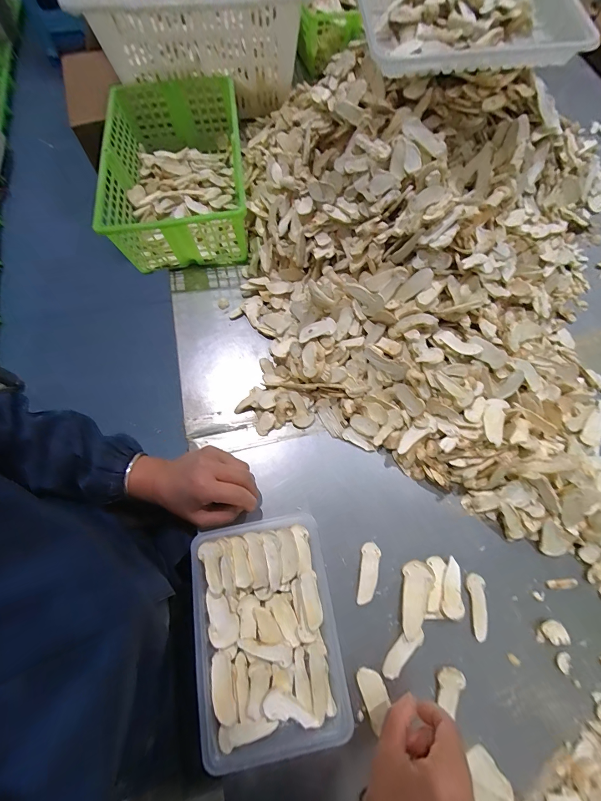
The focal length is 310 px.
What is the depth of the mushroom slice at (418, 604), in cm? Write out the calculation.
Edges: (418, 560), (415, 640)
Actual size ≈ 9.0 cm
Size in pixels = √((418 - 415)² + (640 - 560)²) = 80 px
Distance = focal length · actual size / size in pixels = 310 · 9.0 / 80 = 34.9 cm
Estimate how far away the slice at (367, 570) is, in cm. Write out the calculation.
Edges: (372, 541), (366, 604)
Actual size ≈ 7.4 cm
Size in pixels = √((372 - 366)² + (604 - 541)²) = 63 px
Distance = focal length · actual size / size in pixels = 310 · 7.4 / 63 = 36.4 cm
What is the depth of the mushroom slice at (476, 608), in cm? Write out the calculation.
Edges: (474, 573), (479, 643)
Actual size ≈ 8.1 cm
Size in pixels = √((479 - 474)² + (643 - 573)²) = 70 px
Distance = focal length · actual size / size in pixels = 310 · 8.1 / 70 = 35.9 cm
